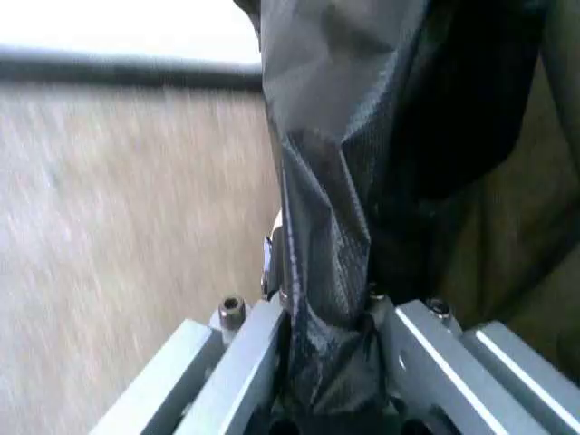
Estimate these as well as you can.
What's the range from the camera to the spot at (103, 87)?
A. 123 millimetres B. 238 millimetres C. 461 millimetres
C. 461 millimetres
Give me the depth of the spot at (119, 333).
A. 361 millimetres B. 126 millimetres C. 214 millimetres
A. 361 millimetres
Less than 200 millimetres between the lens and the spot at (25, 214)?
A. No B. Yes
A. No
